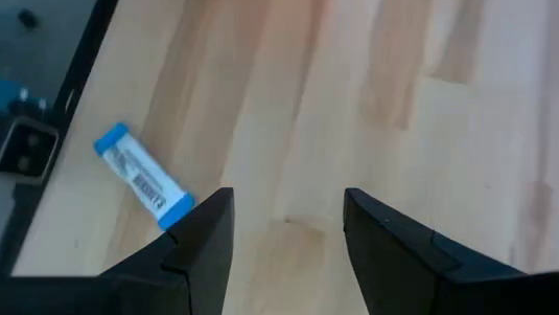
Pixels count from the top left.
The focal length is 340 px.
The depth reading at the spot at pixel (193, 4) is 30.1 centimetres.
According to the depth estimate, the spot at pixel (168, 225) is 25.8 centimetres from the camera.
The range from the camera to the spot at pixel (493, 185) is 26.3 centimetres.
